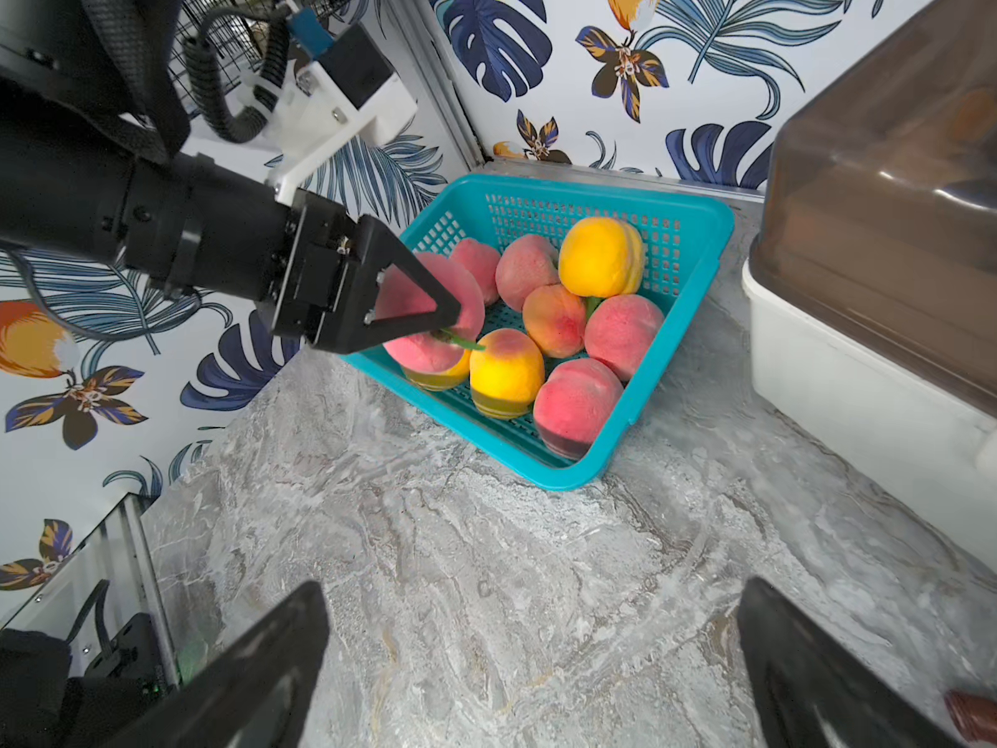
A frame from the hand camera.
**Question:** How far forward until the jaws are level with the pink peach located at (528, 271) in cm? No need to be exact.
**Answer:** 37 cm or so.

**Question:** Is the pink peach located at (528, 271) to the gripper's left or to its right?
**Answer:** From what I can see, left.

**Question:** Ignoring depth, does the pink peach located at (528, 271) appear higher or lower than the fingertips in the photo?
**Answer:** In the photo, the pink peach located at (528, 271) appears higher than the fingertips.

